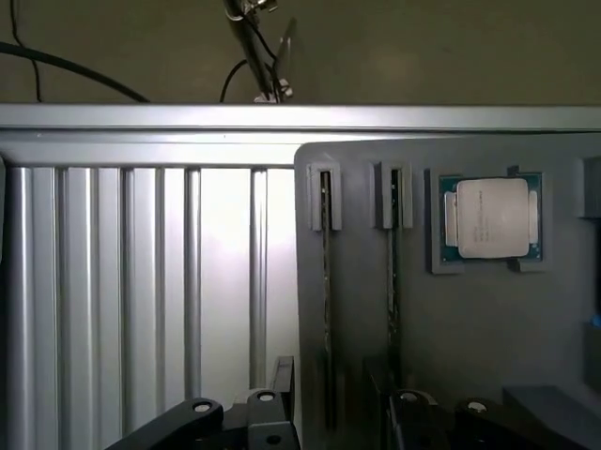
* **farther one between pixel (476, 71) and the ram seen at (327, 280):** pixel (476, 71)
